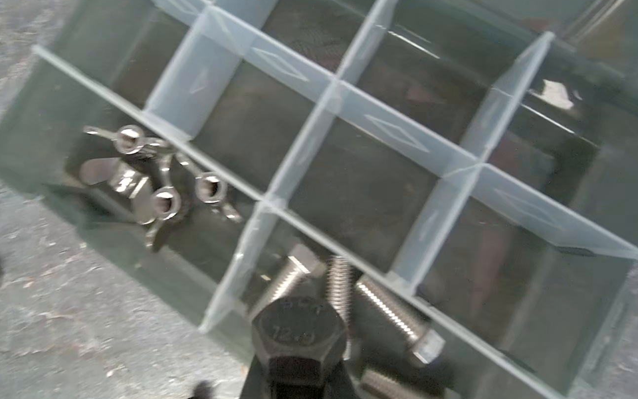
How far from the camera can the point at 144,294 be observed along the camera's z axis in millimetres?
208

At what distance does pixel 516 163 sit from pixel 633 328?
0.336 ft

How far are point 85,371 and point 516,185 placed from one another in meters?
0.261

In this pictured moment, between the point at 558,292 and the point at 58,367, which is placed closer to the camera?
the point at 558,292

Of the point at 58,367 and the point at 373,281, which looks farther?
the point at 58,367

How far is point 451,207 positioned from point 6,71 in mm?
308

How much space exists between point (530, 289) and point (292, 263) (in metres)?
0.133

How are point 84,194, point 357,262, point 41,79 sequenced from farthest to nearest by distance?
point 84,194 > point 41,79 > point 357,262

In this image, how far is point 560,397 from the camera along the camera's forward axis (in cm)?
14.1

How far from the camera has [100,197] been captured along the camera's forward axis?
0.206 metres

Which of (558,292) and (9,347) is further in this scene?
(9,347)

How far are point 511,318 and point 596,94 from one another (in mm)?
117

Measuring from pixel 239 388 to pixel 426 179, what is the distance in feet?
0.529

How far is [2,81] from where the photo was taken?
223 mm

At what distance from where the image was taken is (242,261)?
0.155 meters

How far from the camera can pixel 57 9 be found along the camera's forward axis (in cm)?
22.6

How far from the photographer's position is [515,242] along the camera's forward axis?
0.198 metres

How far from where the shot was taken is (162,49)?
215 mm

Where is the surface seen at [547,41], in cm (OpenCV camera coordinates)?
(10.0, -6.6, 15.1)

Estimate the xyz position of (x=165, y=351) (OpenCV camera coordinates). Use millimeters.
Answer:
(-96, 87, 205)

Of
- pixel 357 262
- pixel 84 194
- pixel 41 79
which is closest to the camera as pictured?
pixel 357 262

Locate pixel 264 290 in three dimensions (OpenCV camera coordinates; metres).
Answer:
(-0.031, 0.047, 0.188)

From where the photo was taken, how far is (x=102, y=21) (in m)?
0.187
